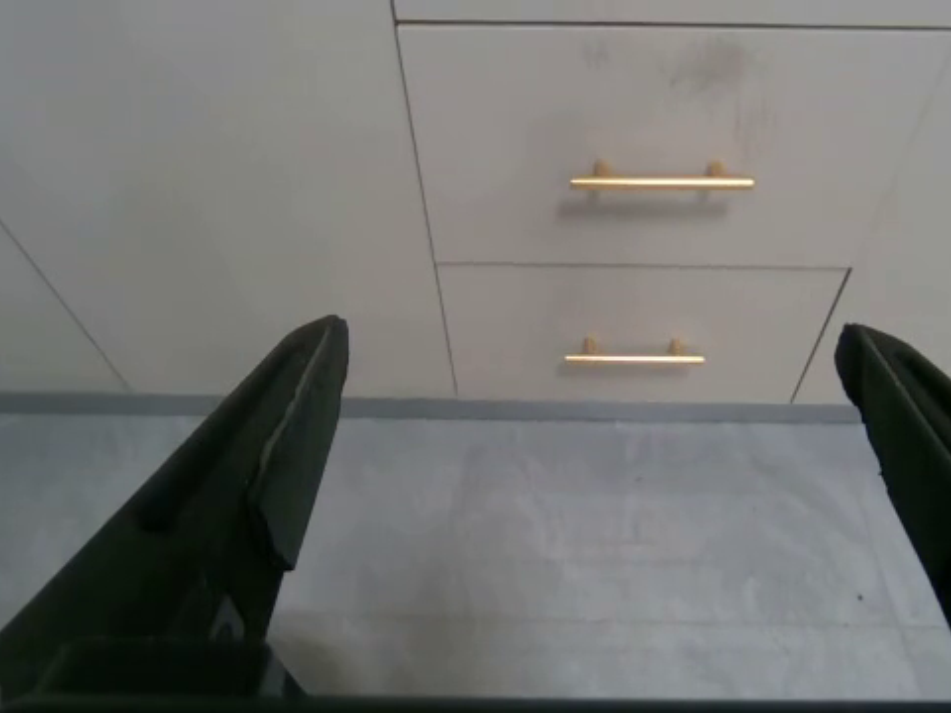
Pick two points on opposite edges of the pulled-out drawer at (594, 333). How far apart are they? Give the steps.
Physical span ≈ 41.4 cm
Endpoints: (447, 331), (816, 336)
Span in the image = √((816 − 447)² + (336 − 331)²) = 369 px
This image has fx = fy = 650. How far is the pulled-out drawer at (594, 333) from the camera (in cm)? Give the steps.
Distance = focal length × physical span / span in the image = 650 × 41.4 / 369 = 72.9 cm
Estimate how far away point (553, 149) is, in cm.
54.4
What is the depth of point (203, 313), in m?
0.695
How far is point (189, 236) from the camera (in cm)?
61.5
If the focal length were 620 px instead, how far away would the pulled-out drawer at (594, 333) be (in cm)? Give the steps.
Distance = focal length × physical span / span in the image = 620 × 41.4 / 369 = 69.6 cm
